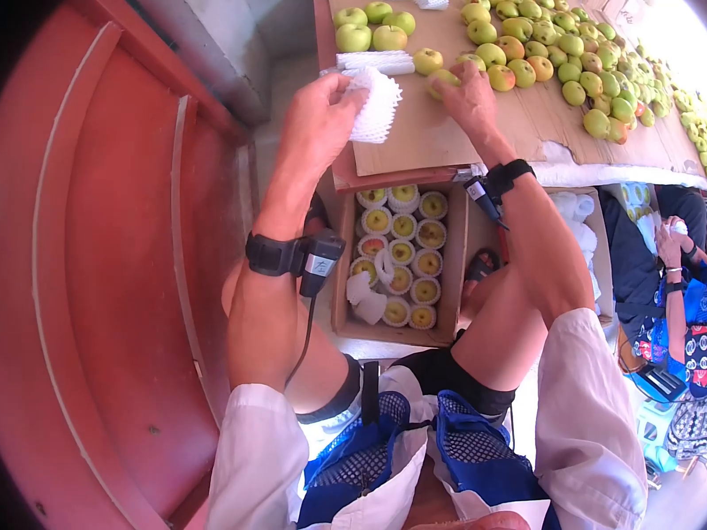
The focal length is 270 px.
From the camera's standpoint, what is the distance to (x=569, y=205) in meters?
0.543

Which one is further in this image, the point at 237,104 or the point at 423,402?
the point at 237,104

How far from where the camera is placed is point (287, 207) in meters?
0.228

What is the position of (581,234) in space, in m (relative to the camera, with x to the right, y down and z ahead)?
(0.596, -0.088, 0.523)

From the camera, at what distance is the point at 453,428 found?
0.270 metres

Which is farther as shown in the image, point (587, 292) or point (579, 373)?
point (587, 292)

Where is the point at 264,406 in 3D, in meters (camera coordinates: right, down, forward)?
(-0.102, 0.156, 0.263)

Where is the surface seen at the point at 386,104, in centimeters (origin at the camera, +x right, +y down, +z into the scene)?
(3.3, -17.6, 25.7)

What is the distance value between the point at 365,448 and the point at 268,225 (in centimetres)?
27.6

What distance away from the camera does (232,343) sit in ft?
0.877

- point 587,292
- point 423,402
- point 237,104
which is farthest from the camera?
point 237,104

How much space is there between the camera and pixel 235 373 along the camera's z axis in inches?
10.75

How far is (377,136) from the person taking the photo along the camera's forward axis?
0.910 feet

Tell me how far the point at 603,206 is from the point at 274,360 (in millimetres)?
862

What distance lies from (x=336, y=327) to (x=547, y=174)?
521 mm

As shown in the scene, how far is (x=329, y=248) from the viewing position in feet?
0.821

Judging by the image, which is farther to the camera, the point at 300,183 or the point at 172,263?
the point at 172,263

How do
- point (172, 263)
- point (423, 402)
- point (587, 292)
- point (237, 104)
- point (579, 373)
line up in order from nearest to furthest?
point (579, 373) → point (587, 292) → point (423, 402) → point (172, 263) → point (237, 104)

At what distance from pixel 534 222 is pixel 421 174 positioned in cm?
20.1

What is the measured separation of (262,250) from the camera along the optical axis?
0.783ft

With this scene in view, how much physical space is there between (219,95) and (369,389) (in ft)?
2.712

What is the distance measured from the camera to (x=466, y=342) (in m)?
0.419

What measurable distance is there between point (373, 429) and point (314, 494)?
13.4 cm
